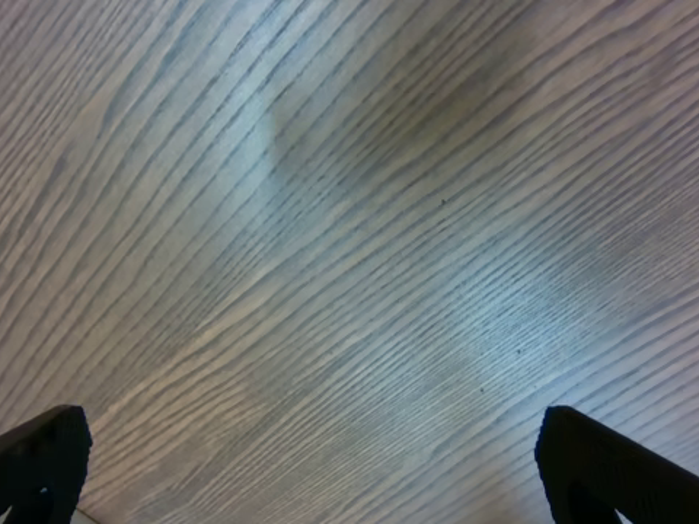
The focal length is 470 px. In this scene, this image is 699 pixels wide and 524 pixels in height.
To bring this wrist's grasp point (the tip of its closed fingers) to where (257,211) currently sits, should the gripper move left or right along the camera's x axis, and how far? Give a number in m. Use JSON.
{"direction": "left", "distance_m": 0.041}

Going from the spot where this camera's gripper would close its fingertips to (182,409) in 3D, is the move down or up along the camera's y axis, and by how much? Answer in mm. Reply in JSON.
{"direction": "down", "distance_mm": 64}

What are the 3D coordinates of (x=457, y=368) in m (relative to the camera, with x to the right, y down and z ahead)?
(0.064, 0.064, 0.291)

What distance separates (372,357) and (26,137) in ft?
0.747

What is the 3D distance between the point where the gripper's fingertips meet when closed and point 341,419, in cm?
22.3

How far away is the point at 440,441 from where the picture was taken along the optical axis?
0.314 m

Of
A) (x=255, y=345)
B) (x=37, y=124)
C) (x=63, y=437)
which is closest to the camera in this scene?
(x=63, y=437)

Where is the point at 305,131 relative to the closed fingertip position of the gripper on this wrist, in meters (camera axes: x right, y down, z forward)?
(-0.013, -0.099, 0.140)

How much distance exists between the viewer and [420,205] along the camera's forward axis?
25.0cm

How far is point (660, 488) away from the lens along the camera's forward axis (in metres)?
0.067

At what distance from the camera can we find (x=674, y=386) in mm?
296

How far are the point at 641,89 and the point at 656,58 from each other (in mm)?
13

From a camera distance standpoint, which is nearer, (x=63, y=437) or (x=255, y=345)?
(x=63, y=437)

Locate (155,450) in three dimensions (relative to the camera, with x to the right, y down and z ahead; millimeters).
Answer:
(-136, 132, 319)

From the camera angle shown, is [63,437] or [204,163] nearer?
[63,437]

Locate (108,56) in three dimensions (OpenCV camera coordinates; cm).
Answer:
(-11.7, -10.0, 21.9)

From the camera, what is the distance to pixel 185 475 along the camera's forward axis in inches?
12.91

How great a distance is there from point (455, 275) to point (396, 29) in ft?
0.423

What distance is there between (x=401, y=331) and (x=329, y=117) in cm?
12.8

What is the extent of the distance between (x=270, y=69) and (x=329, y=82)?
0.029 m

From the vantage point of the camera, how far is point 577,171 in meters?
0.244

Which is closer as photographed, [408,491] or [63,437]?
[63,437]

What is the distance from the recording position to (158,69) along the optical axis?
221 millimetres

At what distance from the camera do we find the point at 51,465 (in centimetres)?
7.9

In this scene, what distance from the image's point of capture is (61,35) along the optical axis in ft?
0.703

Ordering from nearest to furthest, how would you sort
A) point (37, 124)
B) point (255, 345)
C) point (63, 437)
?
point (63, 437) < point (37, 124) < point (255, 345)
